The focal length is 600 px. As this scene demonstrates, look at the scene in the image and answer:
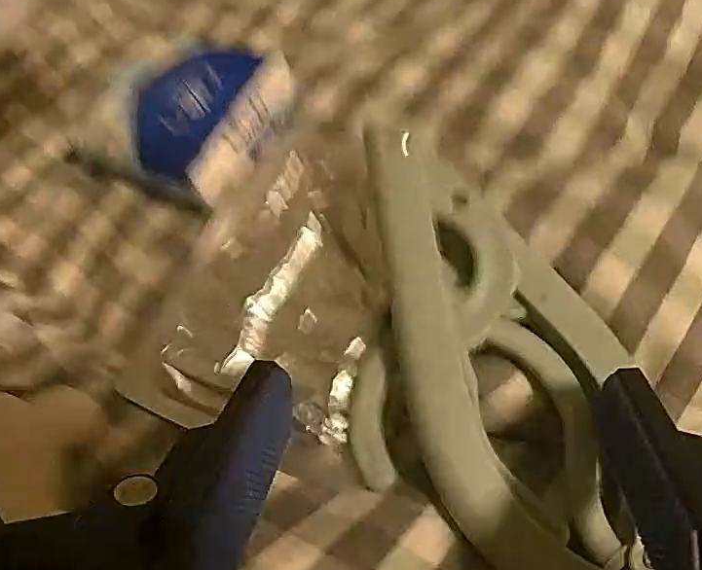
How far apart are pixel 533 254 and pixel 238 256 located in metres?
0.07

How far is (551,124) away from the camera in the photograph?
16.4 centimetres

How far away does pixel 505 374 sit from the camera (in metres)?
0.12

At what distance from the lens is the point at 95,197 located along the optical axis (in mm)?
193

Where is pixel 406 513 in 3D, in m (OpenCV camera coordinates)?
(0.010, 0.046, 0.114)

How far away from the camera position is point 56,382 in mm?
155

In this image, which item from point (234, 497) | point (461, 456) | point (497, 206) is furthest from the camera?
point (497, 206)

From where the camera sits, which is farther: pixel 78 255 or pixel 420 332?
pixel 78 255

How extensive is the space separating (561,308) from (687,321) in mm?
35

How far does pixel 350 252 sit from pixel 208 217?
0.05m

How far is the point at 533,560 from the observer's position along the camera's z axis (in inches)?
4.06

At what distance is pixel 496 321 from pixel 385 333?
25 millimetres

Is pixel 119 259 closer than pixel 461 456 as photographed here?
No

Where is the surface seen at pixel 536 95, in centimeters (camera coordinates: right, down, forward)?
(5.5, -5.7, 16.8)

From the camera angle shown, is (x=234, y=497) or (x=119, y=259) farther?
(x=119, y=259)

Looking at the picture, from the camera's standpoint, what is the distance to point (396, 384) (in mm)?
128

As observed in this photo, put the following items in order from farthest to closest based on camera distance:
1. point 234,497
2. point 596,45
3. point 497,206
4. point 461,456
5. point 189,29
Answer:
point 189,29 → point 596,45 → point 497,206 → point 461,456 → point 234,497

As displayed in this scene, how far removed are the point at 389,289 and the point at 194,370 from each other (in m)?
0.05

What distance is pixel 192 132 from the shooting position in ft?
0.56

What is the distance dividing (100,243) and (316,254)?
8.2 centimetres

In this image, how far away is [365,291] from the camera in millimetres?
143

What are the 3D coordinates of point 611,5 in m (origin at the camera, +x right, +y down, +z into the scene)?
(0.087, -0.095, 0.175)

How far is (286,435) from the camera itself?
0.11 meters
